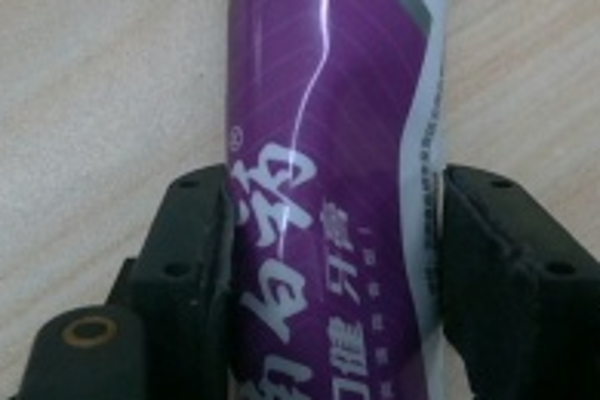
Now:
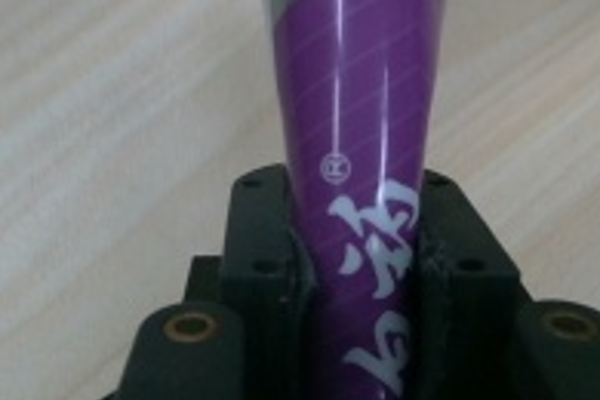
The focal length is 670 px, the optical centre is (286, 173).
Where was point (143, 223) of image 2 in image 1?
out of view
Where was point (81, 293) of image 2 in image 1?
out of view
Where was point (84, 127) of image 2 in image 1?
out of view
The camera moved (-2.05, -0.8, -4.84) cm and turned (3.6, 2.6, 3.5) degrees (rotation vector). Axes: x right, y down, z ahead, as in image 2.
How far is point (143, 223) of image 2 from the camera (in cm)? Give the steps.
Same point in image 1: out of view, so can't triangulate
Estimated depth ≈ 15.8 cm
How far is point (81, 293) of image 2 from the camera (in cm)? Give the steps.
Same point in image 1: out of view, so can't triangulate
Estimated depth ≈ 15.4 cm
